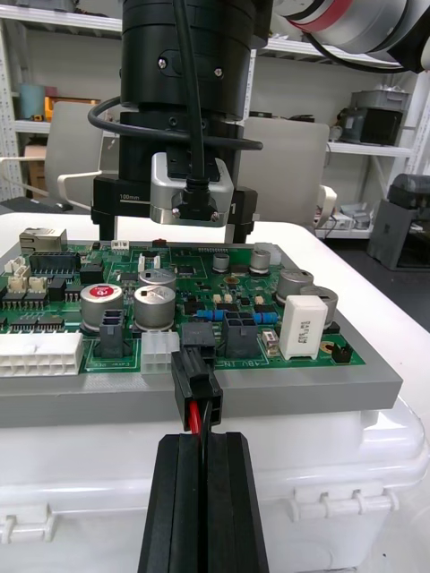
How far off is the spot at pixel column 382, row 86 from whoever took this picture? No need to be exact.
2538 mm

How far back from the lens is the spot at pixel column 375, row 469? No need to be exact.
153 mm

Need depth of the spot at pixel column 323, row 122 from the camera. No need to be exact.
2810 mm

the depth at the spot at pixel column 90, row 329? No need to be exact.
149 mm

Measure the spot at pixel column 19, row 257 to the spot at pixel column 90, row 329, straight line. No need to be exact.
93 mm

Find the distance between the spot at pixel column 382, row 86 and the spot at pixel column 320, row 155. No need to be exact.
1338 mm

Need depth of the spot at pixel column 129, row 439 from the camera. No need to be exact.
134 mm

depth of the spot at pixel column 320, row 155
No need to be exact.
1741 mm

